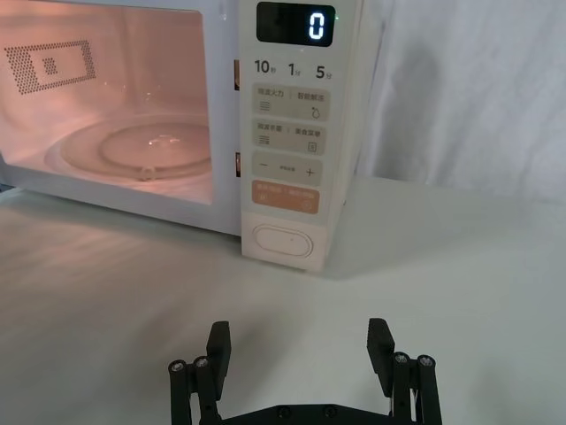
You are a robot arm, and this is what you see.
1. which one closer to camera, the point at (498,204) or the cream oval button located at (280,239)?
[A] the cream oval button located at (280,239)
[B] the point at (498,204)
A
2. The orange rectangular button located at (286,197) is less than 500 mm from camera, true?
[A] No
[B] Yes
B
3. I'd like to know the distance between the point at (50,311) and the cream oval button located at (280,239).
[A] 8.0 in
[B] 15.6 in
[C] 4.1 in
A
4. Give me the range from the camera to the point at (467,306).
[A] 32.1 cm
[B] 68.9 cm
A
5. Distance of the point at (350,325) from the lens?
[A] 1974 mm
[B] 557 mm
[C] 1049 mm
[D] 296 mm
D
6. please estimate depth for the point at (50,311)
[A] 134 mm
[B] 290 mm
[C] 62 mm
B
